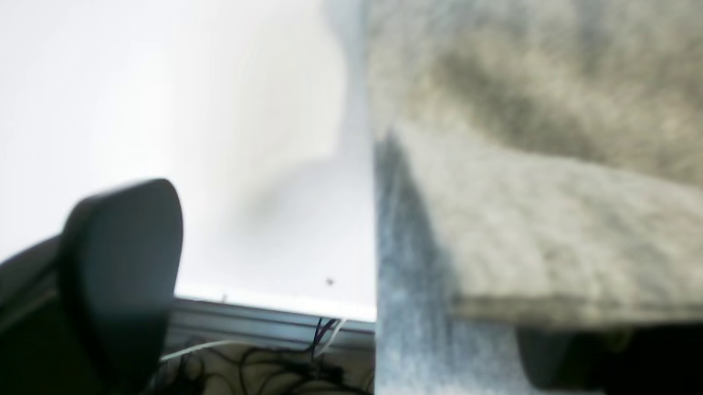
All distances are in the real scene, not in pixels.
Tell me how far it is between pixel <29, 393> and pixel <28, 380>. ~2 millimetres
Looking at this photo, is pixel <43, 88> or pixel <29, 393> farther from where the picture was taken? Pixel <43, 88>
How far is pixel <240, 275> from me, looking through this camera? ~166 millimetres
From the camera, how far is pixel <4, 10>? ~198 millimetres
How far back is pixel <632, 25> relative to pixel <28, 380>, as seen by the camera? ~90 millimetres
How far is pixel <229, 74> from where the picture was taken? ~175 millimetres
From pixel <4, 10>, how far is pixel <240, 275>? ~141 millimetres
